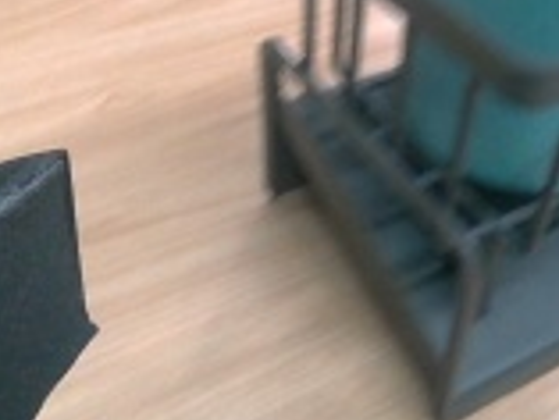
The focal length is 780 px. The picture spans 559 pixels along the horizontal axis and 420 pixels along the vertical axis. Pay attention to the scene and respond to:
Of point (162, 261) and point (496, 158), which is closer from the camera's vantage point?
point (496, 158)

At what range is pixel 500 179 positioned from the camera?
18.0 centimetres

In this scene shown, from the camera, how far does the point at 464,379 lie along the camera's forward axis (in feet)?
0.59

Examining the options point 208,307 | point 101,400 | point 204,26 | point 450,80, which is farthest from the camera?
point 204,26

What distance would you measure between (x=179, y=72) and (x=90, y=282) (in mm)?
105

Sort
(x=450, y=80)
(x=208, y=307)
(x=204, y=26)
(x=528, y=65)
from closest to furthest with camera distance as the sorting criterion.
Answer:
(x=528, y=65) → (x=450, y=80) → (x=208, y=307) → (x=204, y=26)

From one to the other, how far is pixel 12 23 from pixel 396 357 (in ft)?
0.70

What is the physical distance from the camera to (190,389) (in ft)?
0.65

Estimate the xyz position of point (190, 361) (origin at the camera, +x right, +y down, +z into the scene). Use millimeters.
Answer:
(-22, 38, 202)

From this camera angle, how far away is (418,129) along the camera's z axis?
0.622ft

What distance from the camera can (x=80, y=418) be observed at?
7.54 inches

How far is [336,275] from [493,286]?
1.95 inches

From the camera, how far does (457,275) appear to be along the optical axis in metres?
0.19

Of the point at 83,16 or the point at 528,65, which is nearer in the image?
the point at 528,65

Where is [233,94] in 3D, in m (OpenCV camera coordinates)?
(-0.017, -0.043, 0.287)

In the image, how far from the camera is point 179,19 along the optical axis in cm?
32.4

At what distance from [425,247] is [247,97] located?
0.12 m

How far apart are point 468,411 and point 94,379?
0.09m

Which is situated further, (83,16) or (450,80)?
(83,16)

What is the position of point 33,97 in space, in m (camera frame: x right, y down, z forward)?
(-0.087, -0.041, 0.284)

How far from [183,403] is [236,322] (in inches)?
1.08

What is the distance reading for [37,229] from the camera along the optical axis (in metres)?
0.08

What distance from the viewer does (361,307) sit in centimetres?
21.4
